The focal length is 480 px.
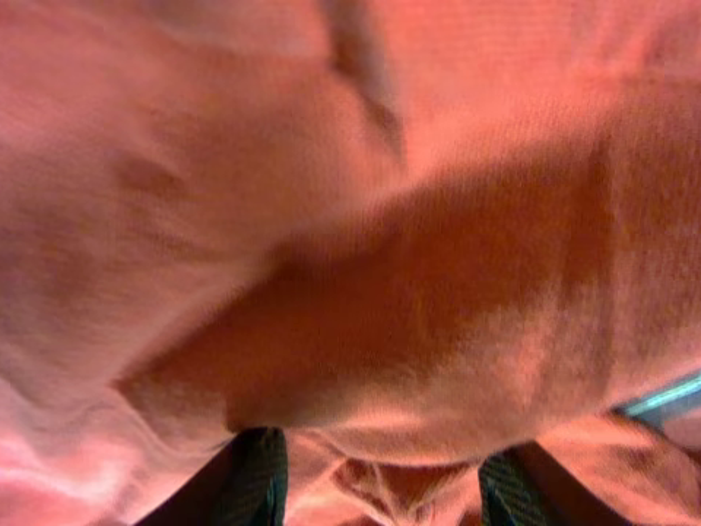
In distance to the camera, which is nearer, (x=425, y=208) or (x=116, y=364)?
(x=425, y=208)

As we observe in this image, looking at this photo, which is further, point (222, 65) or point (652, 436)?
point (652, 436)

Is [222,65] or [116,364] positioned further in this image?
[116,364]

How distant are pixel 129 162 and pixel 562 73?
0.07 meters

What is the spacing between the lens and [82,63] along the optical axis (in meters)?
0.07

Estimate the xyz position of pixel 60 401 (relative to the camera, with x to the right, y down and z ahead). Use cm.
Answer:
(-5.9, 2.8, 10.1)

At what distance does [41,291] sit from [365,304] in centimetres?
5.9

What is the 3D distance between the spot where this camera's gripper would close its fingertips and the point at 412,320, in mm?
29

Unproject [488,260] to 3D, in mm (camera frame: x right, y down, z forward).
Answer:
(22, 0, 75)

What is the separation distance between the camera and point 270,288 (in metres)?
0.09

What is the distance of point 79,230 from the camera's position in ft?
0.27

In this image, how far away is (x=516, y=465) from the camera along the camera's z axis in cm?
6.7

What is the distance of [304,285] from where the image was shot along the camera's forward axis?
0.08 meters

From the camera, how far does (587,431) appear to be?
93 mm

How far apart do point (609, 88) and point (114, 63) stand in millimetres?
69

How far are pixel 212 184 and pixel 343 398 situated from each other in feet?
0.14

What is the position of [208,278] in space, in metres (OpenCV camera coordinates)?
(-0.025, 0.003, 0.085)

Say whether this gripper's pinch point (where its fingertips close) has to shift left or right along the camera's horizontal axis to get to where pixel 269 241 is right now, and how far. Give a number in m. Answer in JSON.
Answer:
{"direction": "left", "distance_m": 0.020}

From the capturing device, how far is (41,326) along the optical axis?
0.304 feet

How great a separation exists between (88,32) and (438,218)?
0.06 m

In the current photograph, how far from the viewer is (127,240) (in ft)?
0.27

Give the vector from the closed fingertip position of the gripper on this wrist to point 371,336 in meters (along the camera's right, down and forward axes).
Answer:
(-0.002, -0.021, -0.013)

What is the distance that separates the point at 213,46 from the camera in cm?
6.6
